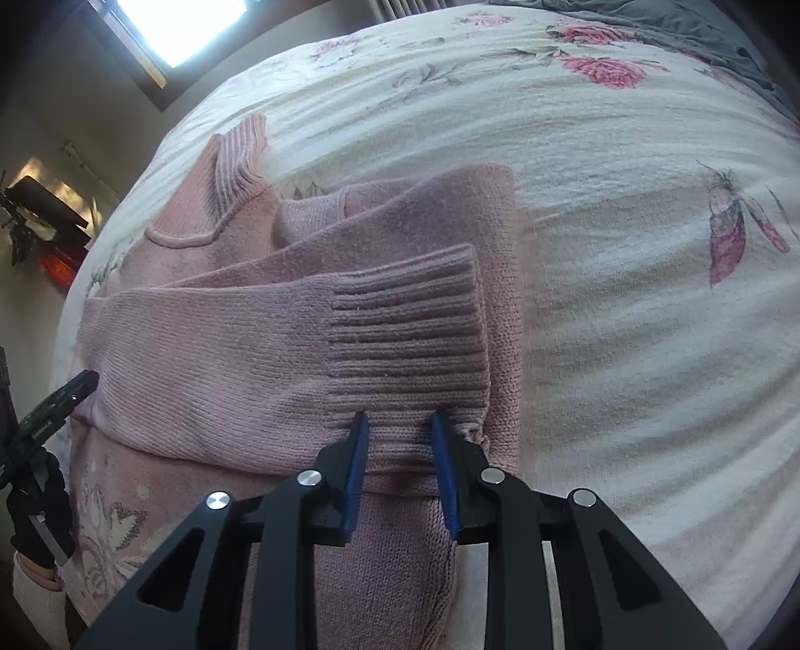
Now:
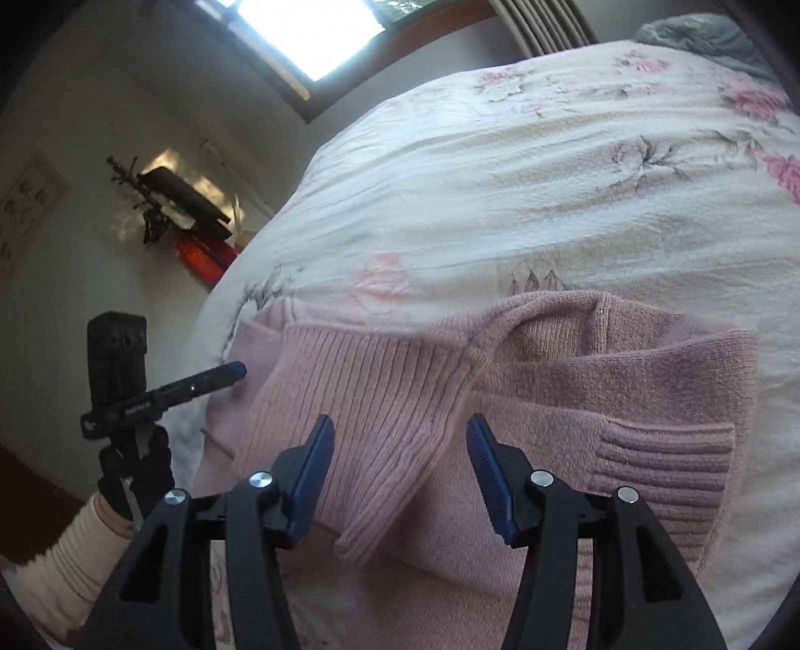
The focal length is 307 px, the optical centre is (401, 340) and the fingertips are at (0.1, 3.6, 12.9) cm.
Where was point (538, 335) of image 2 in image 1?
[288, 229]
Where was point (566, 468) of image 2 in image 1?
[308, 328]
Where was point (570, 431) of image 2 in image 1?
[307, 294]
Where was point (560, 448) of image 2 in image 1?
[300, 312]
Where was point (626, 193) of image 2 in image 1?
[394, 104]
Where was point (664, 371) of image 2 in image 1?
[391, 219]
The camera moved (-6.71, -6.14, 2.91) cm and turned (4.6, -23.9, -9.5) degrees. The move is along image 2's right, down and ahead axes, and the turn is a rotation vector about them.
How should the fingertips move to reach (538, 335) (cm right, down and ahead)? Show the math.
Same point in image 1: (288, 229)
Lens distortion: too large to triangulate
Depth by eye ≈ 18.2 cm
Right of the camera ≈ 8.8 cm
Down from the camera ≈ -0.3 cm
From the fingertips = (right, down, depth) - fingertips = (8.8, -0.3, 18.2) - (0.1, 3.6, 12.9) = (8.7, -3.9, 5.3) cm
Between the fingers? no
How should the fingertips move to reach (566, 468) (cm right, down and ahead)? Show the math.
Same point in image 1: (308, 328)
Lens distortion: too large to triangulate
Depth by eye ≈ 13.0 cm
Right of the camera ≈ 8.4 cm
Down from the camera ≈ 6.5 cm
From the fingertips = (right, down, depth) - fingertips = (8.4, 6.5, 13.0) - (0.1, 3.6, 12.9) = (8.3, 2.9, 0.1) cm
Between the fingers? no
